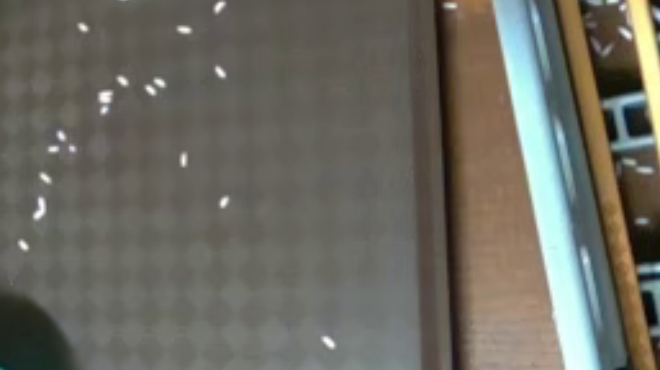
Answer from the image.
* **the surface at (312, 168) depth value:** 36.3 centimeters.
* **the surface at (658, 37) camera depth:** 30.6 centimeters.
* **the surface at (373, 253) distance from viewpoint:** 35.2 centimeters.
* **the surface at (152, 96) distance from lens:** 39.1 centimeters.
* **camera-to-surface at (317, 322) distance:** 35.9 centimeters.
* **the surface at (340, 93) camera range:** 36.1 centimeters.
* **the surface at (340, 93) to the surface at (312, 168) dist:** 3.4 centimeters.
